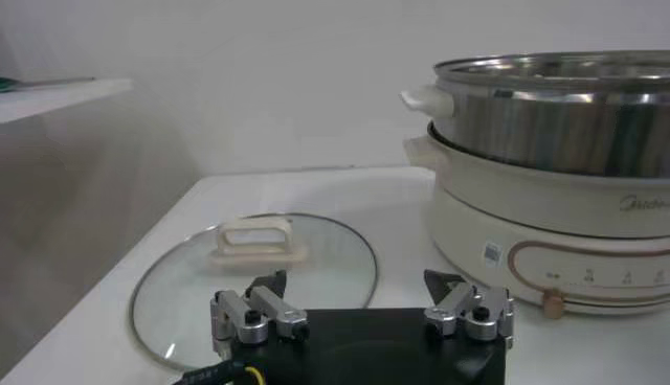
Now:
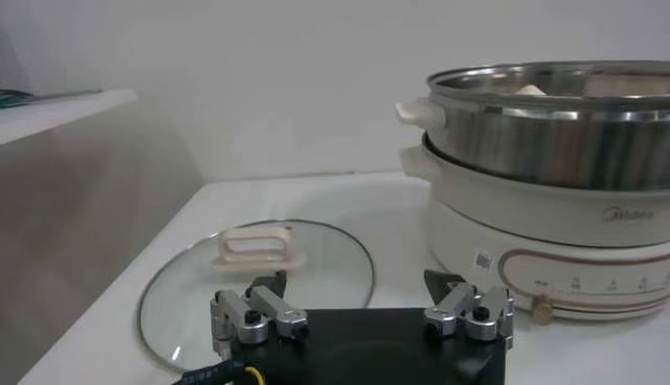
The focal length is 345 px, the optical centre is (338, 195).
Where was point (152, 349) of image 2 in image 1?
[145, 346]
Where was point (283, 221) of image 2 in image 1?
[283, 214]
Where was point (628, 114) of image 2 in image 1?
[646, 96]
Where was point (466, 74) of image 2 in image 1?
[473, 65]
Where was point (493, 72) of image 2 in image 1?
[501, 63]
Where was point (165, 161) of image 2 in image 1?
[162, 154]
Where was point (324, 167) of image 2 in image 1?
[324, 162]
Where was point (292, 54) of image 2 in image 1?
[293, 45]
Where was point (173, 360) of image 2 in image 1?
[167, 356]
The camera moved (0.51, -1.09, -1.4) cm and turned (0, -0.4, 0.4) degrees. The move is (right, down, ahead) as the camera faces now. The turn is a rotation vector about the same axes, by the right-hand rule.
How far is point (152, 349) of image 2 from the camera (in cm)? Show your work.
In image 1: (145, 346)
Lens distortion: small
Corrected for the turn = (145, 346) rotated by (0, 0.4, -0.4) degrees = (149, 347)
Shift in x = 149 - 152 = -3 px, too small to triangulate
Estimated depth ≈ 34.2 cm
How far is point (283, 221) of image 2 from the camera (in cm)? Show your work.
In image 1: (283, 214)
Lens distortion: small
Corrected for the turn = (283, 214) rotated by (0, 0.4, -0.4) degrees = (286, 214)
Shift in y = 214 - 221 = -7 px, too small to triangulate
Estimated depth ≈ 57.1 cm
